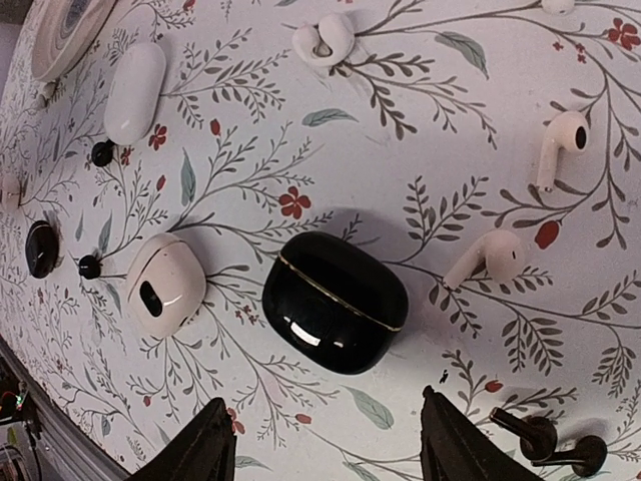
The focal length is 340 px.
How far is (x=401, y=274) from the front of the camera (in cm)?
12.7

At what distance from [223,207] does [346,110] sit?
0.07 m

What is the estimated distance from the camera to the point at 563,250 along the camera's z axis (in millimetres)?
101

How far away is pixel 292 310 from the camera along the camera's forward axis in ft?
0.39

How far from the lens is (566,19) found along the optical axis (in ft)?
0.31

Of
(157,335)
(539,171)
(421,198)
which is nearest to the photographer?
(539,171)

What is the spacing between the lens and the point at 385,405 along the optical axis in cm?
12.9

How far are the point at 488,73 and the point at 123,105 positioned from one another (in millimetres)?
188

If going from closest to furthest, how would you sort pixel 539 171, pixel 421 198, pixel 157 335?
pixel 539 171, pixel 421 198, pixel 157 335

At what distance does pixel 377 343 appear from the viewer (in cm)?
11.0

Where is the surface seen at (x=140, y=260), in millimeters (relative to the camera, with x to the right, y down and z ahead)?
(-92, 11, 156)

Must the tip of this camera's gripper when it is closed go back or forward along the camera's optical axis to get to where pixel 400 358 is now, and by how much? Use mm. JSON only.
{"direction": "forward", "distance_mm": 34}

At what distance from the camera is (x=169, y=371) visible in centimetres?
18.3

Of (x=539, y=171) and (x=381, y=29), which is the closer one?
(x=539, y=171)

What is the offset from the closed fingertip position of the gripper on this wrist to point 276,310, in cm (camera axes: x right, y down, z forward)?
(-1.8, -2.6, 2.9)

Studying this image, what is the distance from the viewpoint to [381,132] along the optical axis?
0.13m

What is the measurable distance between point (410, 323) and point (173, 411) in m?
0.16

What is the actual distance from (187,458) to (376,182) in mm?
111

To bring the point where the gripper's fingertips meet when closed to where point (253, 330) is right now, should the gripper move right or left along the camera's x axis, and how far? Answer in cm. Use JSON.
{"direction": "left", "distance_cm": 3.4}

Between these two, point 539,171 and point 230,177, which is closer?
point 539,171

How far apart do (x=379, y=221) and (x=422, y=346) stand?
0.167 feet

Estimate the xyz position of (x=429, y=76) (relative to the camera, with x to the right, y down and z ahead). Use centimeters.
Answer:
(4.2, -6.3, 11.9)

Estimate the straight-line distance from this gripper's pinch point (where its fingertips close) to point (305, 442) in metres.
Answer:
0.07

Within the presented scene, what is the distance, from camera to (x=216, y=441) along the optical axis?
80 millimetres

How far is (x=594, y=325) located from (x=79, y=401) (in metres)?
0.39

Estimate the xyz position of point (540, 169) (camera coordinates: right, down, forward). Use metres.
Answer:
(0.076, -0.024, 0.101)

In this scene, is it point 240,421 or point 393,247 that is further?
point 240,421
